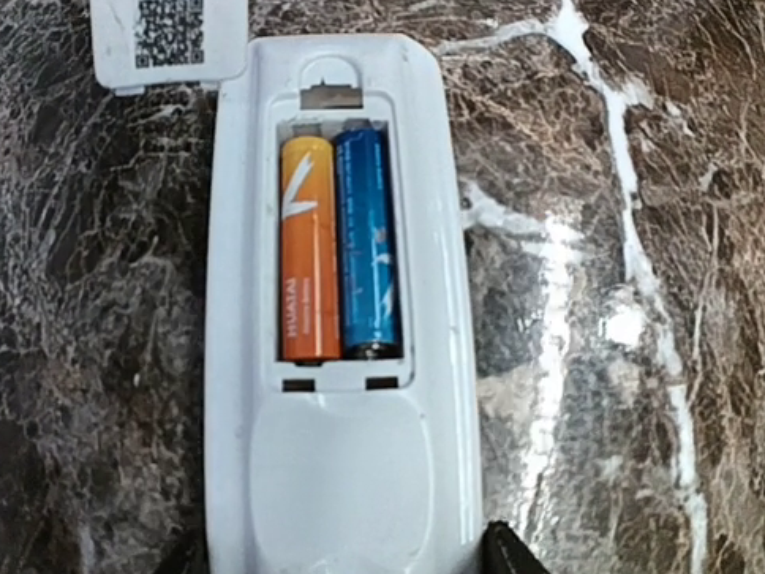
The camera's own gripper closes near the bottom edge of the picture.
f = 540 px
(1) Side offset from my fingertips to the orange battery at <309, 279> (cm)?
Solution: Left 0.7cm
(2) What's the along-axis gap between the gripper tips and the blue battery at <372, 334>?
(A) 3.2cm (B) 1.6cm
Solution: B
(3) What's the remaining forward stroke to the orange battery at <309, 279>?
(A) 1.1cm (B) 0.3cm (C) 2.2cm (D) 0.6cm
Solution: C
(4) What is the two-direction offset between the gripper axis and the blue battery at <372, 334>?
(A) right 0.4cm, then down 3.9cm (B) right 0.4cm, then up 3.9cm
Solution: B
(5) wrist cam: the orange battery at <309, 279> above or below the jaws' center line, how far
(A) up 4.7cm (B) down 4.7cm
Solution: A
